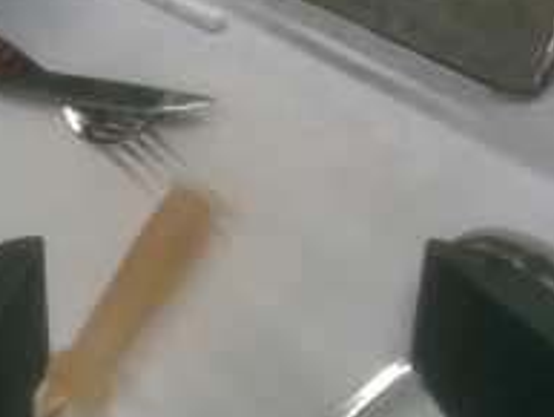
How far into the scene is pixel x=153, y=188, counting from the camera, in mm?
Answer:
That's 228 mm.
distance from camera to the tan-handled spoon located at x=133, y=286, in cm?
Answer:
18.9 cm or so.
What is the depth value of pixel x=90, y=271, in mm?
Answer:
The camera is 206 mm from pixel x=90, y=271.
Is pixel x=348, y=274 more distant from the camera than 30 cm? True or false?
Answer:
False.
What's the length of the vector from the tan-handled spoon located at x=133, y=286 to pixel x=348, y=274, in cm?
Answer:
It comes to 6.8 cm.
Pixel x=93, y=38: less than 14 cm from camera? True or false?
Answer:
False.
